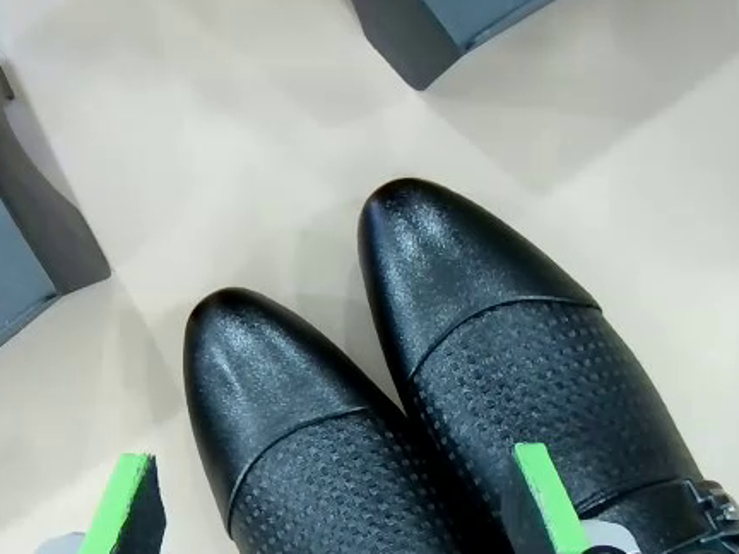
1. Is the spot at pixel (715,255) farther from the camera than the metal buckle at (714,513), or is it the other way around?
The spot at pixel (715,255)
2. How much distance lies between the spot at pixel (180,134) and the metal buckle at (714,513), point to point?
26.6 cm
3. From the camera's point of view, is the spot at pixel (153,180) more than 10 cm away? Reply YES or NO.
YES
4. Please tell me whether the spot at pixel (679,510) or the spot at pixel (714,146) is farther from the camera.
The spot at pixel (714,146)
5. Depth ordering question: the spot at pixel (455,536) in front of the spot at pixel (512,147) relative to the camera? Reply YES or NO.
YES
